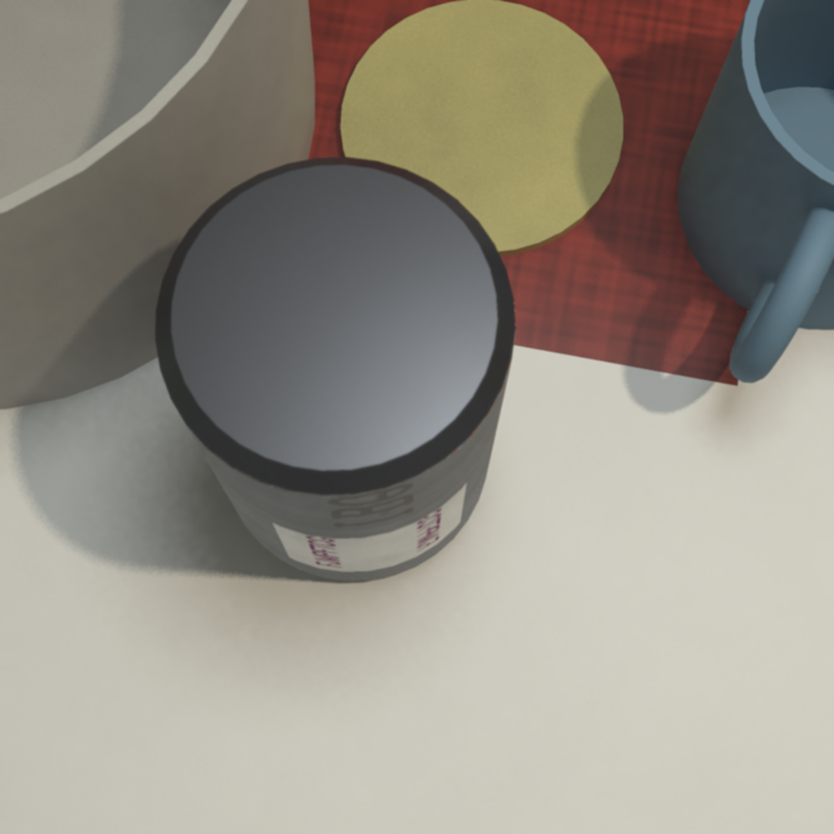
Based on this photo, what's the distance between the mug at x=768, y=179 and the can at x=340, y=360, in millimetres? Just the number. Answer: 128
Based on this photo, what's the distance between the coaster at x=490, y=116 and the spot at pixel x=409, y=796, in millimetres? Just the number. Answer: 199
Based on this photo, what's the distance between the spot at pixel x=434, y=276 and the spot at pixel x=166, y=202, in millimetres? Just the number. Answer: 75
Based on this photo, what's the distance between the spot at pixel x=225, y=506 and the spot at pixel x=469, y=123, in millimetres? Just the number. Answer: 136
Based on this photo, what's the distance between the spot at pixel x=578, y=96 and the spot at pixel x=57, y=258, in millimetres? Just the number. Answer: 177
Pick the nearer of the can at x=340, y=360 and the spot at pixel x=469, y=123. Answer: can at x=340, y=360
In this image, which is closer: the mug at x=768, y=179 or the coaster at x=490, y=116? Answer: mug
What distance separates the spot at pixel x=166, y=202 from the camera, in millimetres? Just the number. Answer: 306
